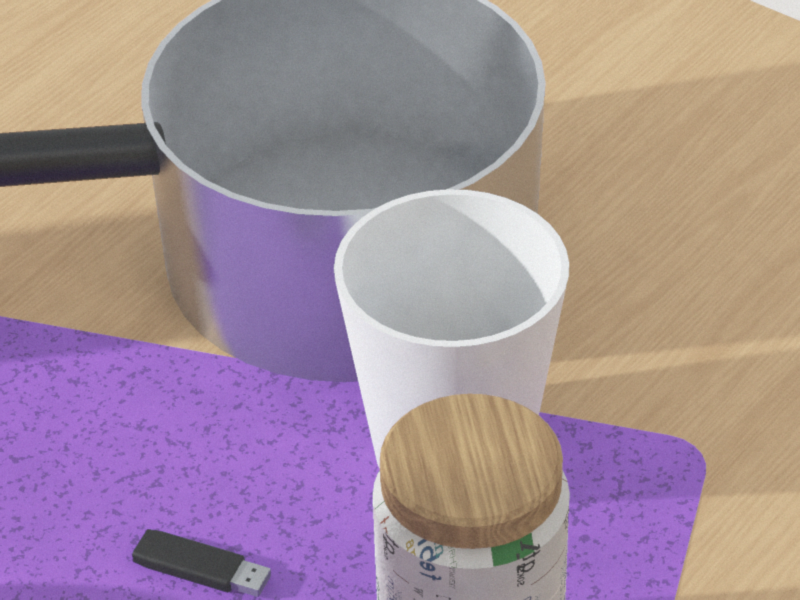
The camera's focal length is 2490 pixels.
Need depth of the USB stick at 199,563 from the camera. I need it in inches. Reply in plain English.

38.2 in.

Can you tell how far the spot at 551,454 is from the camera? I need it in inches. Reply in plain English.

33.5 in, roughly.

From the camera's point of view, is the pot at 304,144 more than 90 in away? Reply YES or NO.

NO.

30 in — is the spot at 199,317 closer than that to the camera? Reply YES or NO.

NO.

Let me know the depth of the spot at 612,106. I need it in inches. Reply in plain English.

Maybe 46.7 in.

